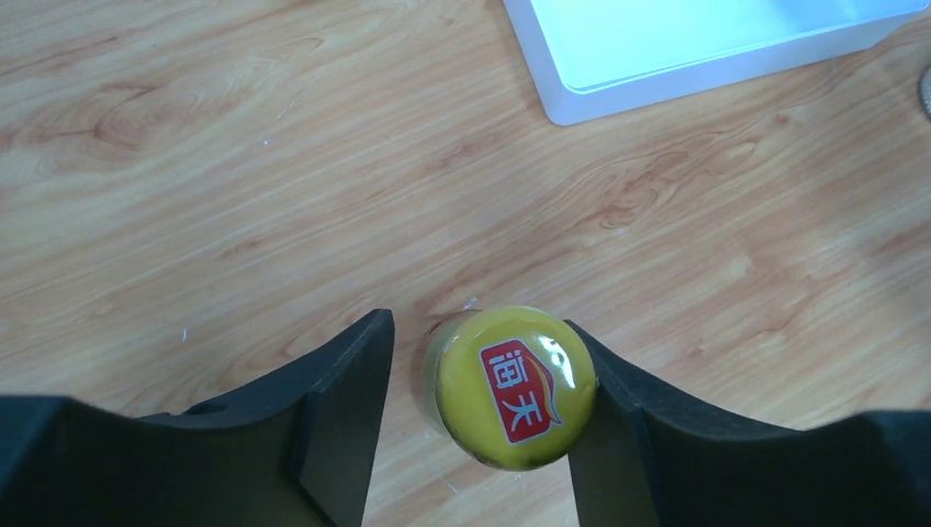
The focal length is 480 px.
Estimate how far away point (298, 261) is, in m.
0.283
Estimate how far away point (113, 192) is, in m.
0.282
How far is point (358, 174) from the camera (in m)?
0.298
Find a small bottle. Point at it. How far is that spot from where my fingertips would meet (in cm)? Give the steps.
Where the fingertips would meet: at (471, 327), depth ≈ 14.9 cm
Small bottle: at (508, 370), depth ≈ 10.0 cm
Forward = object depth - fingertip depth = 10.0 - 14.9 = -4.9 cm
Right of the fingertips ≈ 0.8 cm
Down from the fingertips ≈ 0.3 cm
Straight-line distance = sqrt(forward^2 + right^2 + down^2) = sqrt((-4.9)^2 + 0.8^2 + 0.3^2) = 5.0 cm
